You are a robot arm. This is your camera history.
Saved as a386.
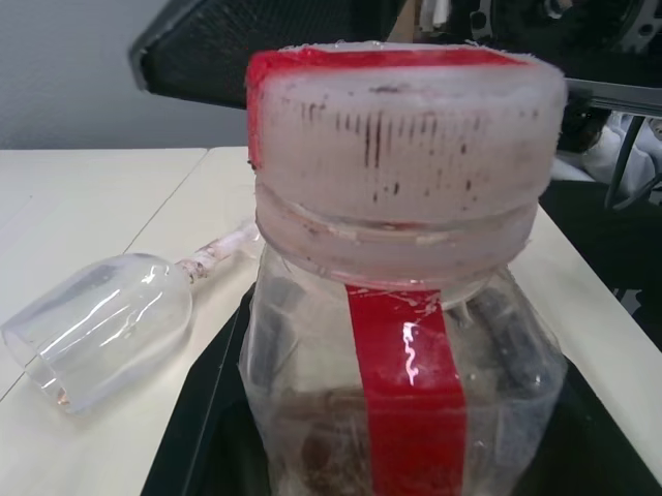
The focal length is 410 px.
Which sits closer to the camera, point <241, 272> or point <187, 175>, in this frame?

Point <241, 272> is closest.

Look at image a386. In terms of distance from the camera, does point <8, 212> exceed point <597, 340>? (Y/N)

Y.

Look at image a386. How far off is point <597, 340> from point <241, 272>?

Roughly 25 centimetres.

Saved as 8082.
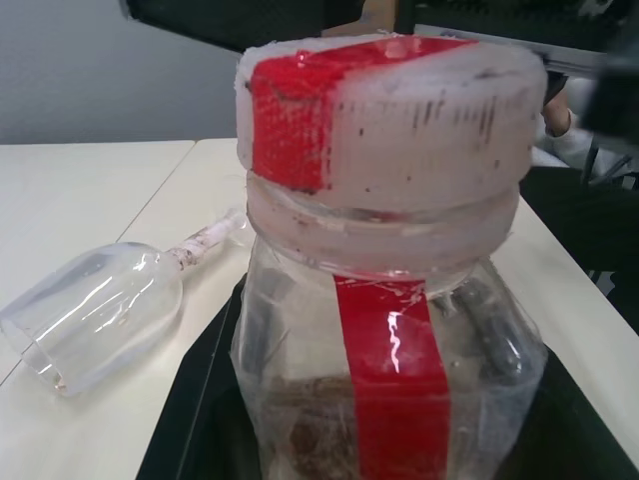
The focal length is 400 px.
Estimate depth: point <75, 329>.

21 centimetres.

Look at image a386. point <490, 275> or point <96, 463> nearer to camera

Should be point <490, 275>.

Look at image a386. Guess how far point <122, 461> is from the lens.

The depth is 21 centimetres.

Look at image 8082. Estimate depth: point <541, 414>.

6 centimetres from the camera.

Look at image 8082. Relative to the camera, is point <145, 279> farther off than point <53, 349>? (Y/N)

Y.

